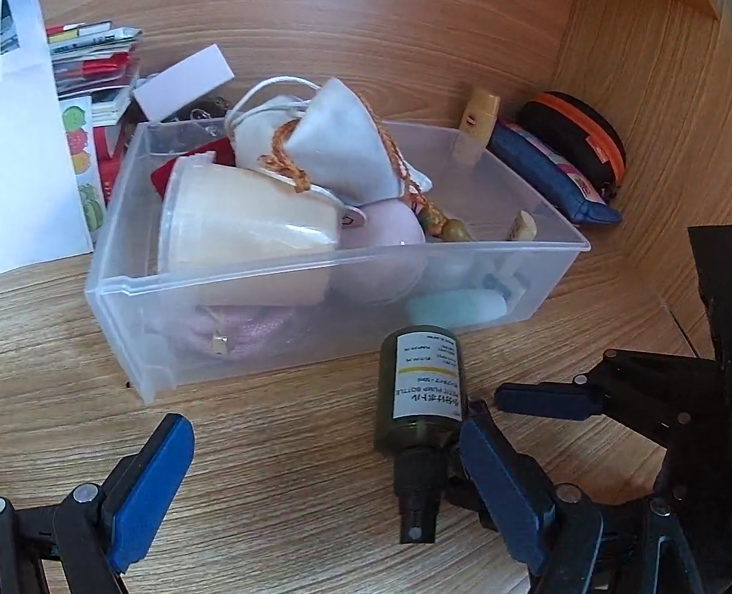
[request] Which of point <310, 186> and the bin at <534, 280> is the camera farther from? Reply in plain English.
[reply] The bin at <534, 280>, it's more distant.
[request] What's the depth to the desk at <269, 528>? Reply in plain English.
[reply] 0.120 metres.
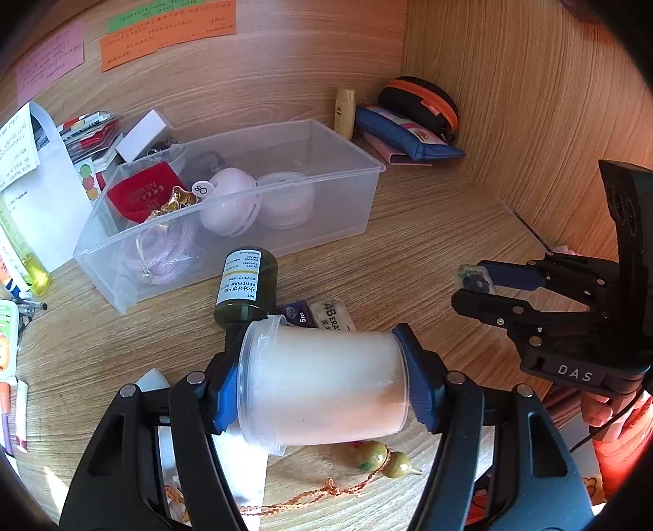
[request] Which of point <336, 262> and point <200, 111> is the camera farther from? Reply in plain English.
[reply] Point <200, 111>, it's more distant.
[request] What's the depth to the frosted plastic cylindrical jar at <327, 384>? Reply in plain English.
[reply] 0.084 metres.
